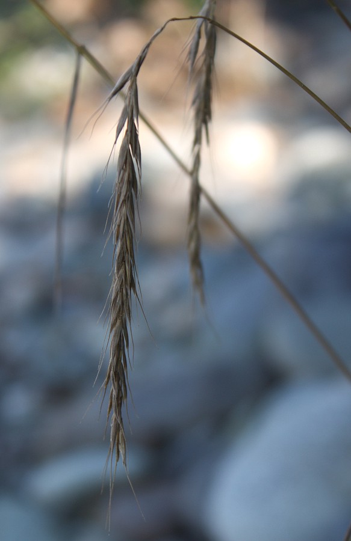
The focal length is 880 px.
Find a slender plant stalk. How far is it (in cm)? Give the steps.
Location: (62, 189)
Edge pixels: (55, 308), (77, 50)
Span in the image = sqrt((77 - 55)^2 + (308 - 50)^2) = 259 px
Physical span ≈ 8.6 cm
Distance from the camera = focal length * physical span / span in the image = 880 * 8.6 / 259 = 29.2 cm
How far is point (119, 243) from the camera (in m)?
0.21
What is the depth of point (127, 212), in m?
0.21
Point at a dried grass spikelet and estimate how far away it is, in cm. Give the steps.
Location: (123, 264)
Edge pixels: (111, 493), (138, 57)
Span in the image = sqrt((138 - 111)^2 + (493 - 57)^2) = 437 px
Physical span ≈ 10.5 cm
Distance from the camera = focal length * physical span / span in the image = 880 * 10.5 / 437 = 21.1 cm
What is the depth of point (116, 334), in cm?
21.1
